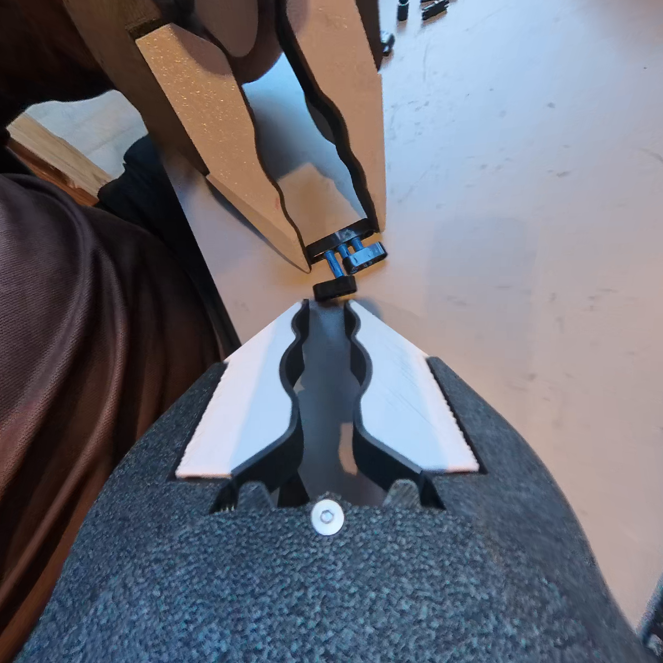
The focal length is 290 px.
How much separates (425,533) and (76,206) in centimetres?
27.6

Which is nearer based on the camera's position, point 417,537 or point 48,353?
point 417,537

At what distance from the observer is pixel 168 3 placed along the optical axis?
0.094 m

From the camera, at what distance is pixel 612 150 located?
14.9 centimetres

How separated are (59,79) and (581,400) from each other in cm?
38.0

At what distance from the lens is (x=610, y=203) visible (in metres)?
0.144

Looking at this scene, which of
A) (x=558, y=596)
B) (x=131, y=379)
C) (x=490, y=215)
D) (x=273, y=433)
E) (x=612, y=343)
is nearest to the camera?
(x=558, y=596)

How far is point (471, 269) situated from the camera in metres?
0.150

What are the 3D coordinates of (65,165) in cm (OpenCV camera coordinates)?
(-65.5, -40.8, 70.3)

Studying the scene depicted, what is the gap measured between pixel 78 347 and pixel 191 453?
13.9cm

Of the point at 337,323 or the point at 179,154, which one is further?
the point at 179,154

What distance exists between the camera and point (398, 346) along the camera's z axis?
0.338 feet

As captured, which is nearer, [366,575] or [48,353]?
[366,575]

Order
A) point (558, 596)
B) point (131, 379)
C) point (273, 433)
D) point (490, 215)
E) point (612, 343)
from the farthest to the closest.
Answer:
point (131, 379)
point (490, 215)
point (612, 343)
point (273, 433)
point (558, 596)

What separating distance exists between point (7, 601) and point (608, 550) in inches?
10.54

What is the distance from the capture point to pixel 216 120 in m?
0.107

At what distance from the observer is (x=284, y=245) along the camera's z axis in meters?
0.143

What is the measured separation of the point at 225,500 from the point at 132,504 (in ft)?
0.058

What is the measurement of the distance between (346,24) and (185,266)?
225 mm

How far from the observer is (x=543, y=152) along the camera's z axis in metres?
0.155

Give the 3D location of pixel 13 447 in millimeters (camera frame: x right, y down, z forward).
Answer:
(-144, 53, 129)

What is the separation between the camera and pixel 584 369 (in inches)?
5.22

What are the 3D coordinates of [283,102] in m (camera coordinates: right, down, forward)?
(-0.032, -0.150, 0.189)
